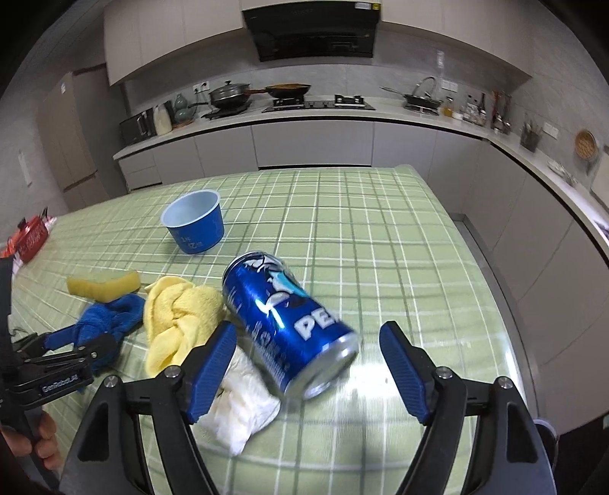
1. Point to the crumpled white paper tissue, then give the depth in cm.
<244, 411>, 11.6 cm
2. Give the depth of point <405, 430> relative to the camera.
12.7 cm
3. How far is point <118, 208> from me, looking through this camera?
40.9 cm
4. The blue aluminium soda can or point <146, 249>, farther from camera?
point <146, 249>
